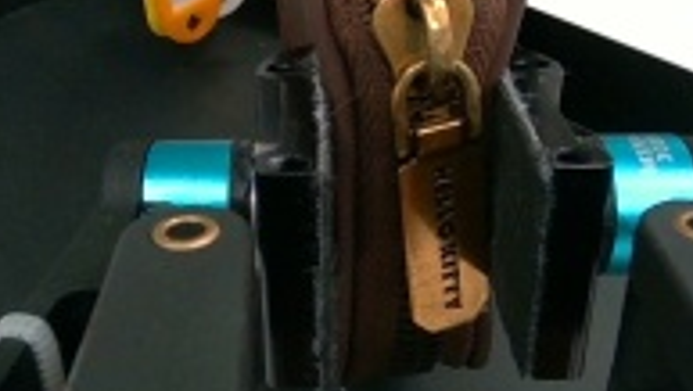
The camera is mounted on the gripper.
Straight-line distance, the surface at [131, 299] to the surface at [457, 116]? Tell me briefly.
The distance is about 0.052 metres.

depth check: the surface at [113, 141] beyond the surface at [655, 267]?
Yes.

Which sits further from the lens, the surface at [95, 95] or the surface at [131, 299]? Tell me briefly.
That's the surface at [95, 95].

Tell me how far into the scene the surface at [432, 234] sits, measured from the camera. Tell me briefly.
Estimated at 0.105 metres.

